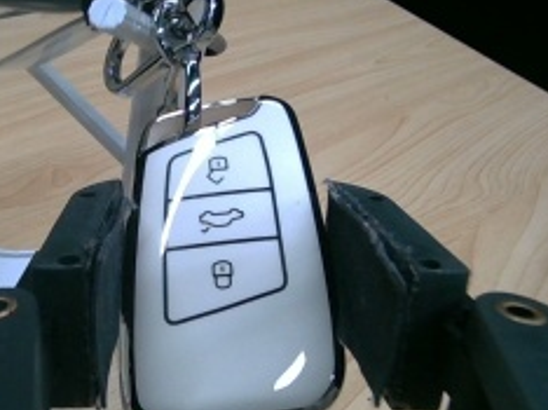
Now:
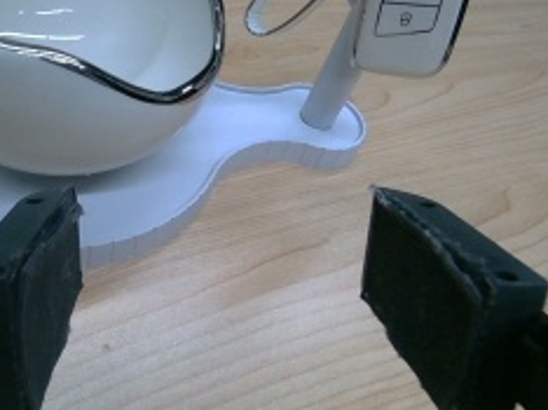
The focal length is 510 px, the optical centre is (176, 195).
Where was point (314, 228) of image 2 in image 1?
out of view
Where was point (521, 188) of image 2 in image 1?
hidden
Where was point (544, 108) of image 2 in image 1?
[406, 170]
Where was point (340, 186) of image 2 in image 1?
hidden
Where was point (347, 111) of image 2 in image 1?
hidden
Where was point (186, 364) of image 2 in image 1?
out of view
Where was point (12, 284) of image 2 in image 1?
on the gripper
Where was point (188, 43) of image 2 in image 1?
out of view
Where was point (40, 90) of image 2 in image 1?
out of view
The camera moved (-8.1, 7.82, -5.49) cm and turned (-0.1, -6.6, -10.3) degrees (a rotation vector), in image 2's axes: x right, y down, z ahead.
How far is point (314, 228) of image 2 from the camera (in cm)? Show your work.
Same point in image 1: out of view, so can't triangulate
Depth ≈ 25.5 cm
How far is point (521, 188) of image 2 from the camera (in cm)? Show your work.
Same point in image 1: hidden, so can't triangulate
Depth ≈ 30.7 cm
